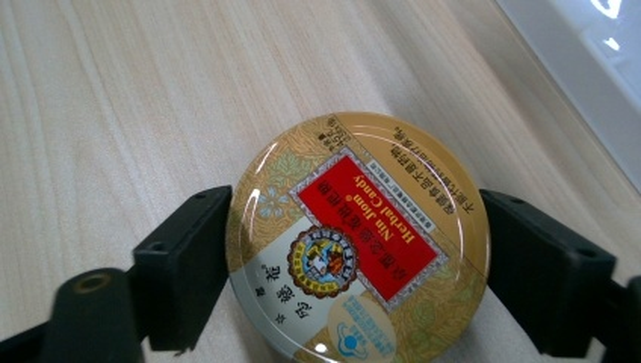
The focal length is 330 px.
excess range of the spot at (325, 103) relative to the spot at (446, 209) ... 1.3 inches.
more distant: the spot at (375, 161) or the spot at (466, 165) ... The spot at (466, 165).
closer to viewer the spot at (177, 276) vs the round gold candy tin at pixel (356, 242) ... The spot at (177, 276).
